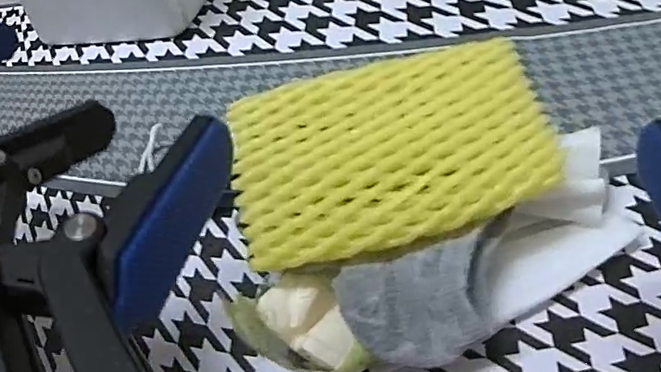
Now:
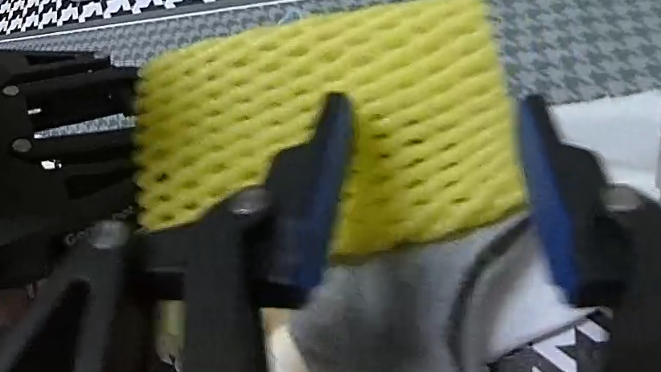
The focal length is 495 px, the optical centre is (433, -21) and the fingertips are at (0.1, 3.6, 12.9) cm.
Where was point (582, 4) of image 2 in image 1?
[529, 74]
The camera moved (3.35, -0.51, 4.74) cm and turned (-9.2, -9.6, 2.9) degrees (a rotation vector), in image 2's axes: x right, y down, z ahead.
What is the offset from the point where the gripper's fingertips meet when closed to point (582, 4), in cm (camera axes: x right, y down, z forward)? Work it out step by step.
Match in image 1: (529, 74)
Lens distortion: small
Corrected for the turn = (529, 74) rotated by (9.2, 9.6, -2.9) degrees = (619, -11)
Parallax in x = 619 − 582 = 37 px
Pixels from centre = 619 − 433 = 186 px
Depth = (focal length × move right − pixels from centre × move ahead) ÷ parallax = (495 × 3.35 − 186 × 4.74) ÷ 37 = (1658.25 − 881.64) ÷ 37 = 776.61 ÷ 37 = 21.0 cm
Right of the camera ≈ 6.5 cm
Down from the camera ≈ 1.1 cm
Offset = (right, down, depth) − fingertips = (6.5, 1.1, 21.0) − (0.1, 3.6, 12.9) = (6.4, -2.5, 8.1) cm
Between the fingers? no
